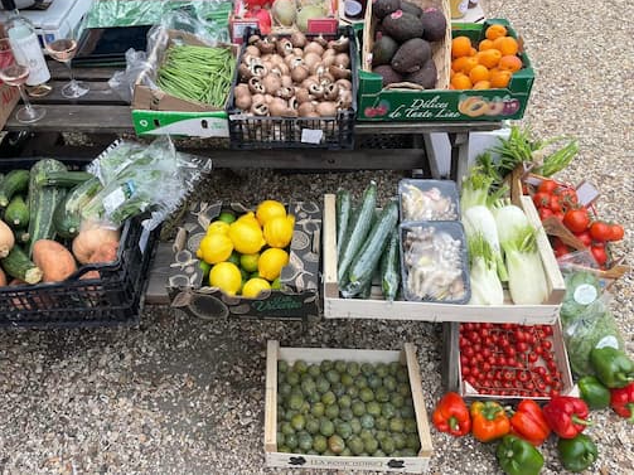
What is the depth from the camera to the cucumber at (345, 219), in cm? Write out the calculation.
Edges: (340, 189), (340, 249)
Physical span parallel to the image plane ~ 28.8 cm
Span in the image = 249 - 189 = 60 px
Focal length ~ 550 px
Depth = focal length * physical span / span in the image = 550 * 28.8 / 60 = 264.0 cm
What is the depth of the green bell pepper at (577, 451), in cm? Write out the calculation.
Edges: (558, 453), (598, 453)
Physical span parallel to the image plane ~ 17.0 cm
Span in the image = 598 - 558 = 40 px
Depth = focal length * physical span / span in the image = 550 * 17.0 / 40 = 233.8 cm
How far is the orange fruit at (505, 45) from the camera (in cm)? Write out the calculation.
Edges: (493, 45), (518, 45)
Physical span parallel to the image plane ~ 12.0 cm
Span in the image = 518 - 493 = 25 px
Depth = focal length * physical span / span in the image = 550 * 12.0 / 25 = 264.0 cm
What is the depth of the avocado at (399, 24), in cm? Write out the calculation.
Edges: (381, 26), (422, 26)
Physical span parallel to the image plane ~ 19.9 cm
Span in the image = 422 - 381 = 41 px
Depth = focal length * physical span / span in the image = 550 * 19.9 / 41 = 267.0 cm
